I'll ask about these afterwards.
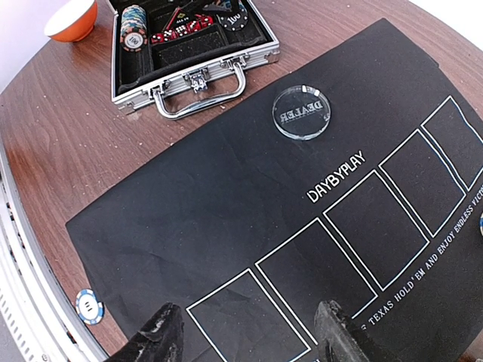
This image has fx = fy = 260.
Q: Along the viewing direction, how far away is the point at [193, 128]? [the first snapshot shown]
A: around 273 millimetres
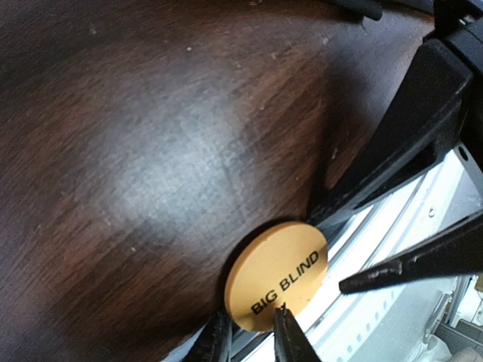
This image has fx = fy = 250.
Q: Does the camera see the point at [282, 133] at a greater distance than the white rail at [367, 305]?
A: no
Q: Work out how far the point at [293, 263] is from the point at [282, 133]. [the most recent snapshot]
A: around 46 millimetres
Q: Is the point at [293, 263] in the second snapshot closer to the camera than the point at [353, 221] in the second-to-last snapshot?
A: yes
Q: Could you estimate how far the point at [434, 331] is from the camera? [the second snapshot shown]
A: around 408 millimetres
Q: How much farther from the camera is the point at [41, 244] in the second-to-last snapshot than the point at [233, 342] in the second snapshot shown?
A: 157 millimetres
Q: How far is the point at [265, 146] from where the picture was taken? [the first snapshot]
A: around 254 millimetres
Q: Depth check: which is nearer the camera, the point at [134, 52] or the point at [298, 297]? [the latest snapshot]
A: the point at [134, 52]
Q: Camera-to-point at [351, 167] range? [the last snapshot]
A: around 80 millimetres
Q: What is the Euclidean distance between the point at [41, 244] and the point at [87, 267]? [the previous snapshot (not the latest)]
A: around 91 millimetres
